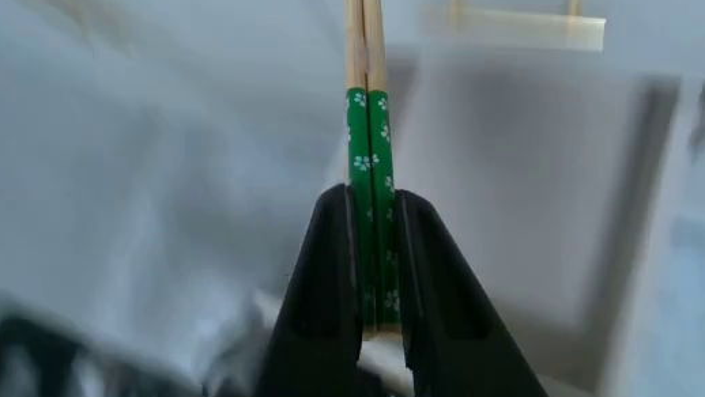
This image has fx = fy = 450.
Point [498, 199] lies at roughly 60 centimeters from the camera.
Point [196, 63] lies at a distance from point [498, 199] of about 60 centimeters.
Between point [395, 8] and point [540, 333], the object deeper in the scene is point [540, 333].
The z-distance from the camera to point [34, 40] is 98 centimeters.
Seen from the camera, point [196, 63] lies at a depth of 84 centimeters.
The photo places point [494, 184] at a depth of 61 centimeters.
The distance between the lens and point [328, 125] is 102 centimeters.
